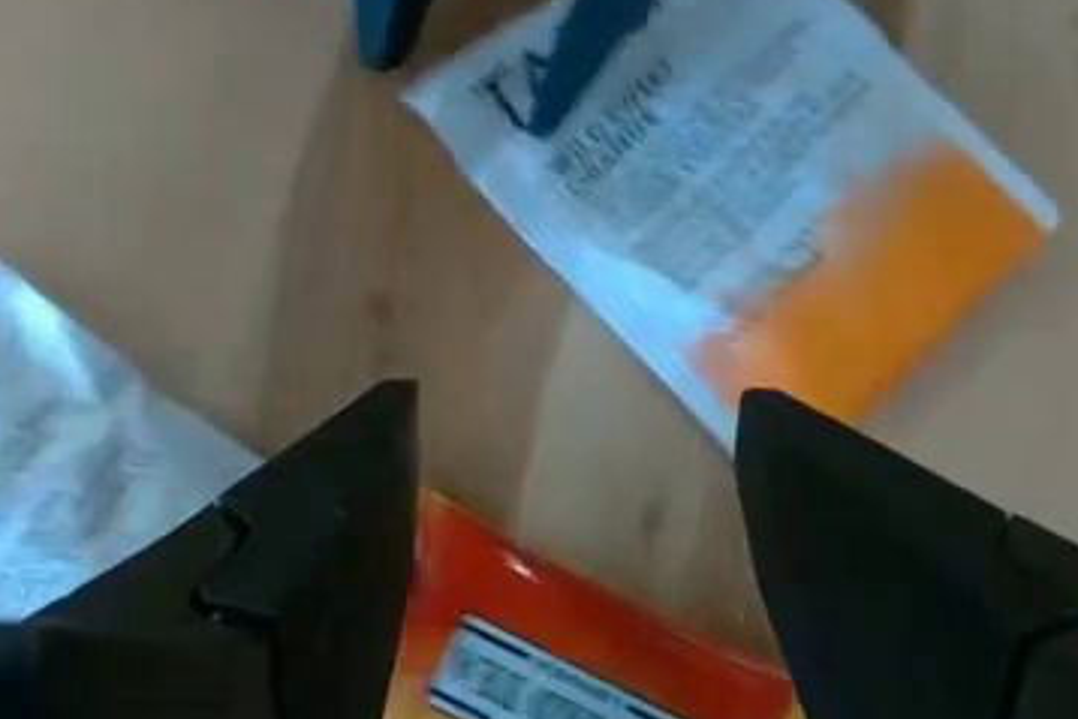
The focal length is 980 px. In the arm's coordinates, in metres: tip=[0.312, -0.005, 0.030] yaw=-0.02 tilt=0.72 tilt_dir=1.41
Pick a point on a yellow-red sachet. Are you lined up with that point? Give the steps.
Yellow-red sachet: pixel (531, 687)
Where the gripper would land if it went straight down: (558, 474)
Gap right in the picture ≈ -0.004 m
Gap up in the picture ≈ -0.027 m
Picture right, in the arm's axes = (cos(yaw), sin(yaw)) = (cos(-0.02), sin(-0.02)) = (1.000, -0.020)
Picture up, in the arm's axes = (-sin(yaw), cos(yaw)) = (0.020, 1.000)
Move = gap right × picture right + gap up × picture up = -0.004 × (1.000, -0.020) + (-0.027) × (0.020, 1.000) = (-0.005, -0.027) m
Target = tip + move = (0.312, -0.005) + (-0.005, -0.027) = (0.307, -0.032) m
Length of the move = √((-0.005)² + (-0.027)²) = 0.027 m
Lined up (within 0.02 m)? 0.027 ≥ 0.02, so no
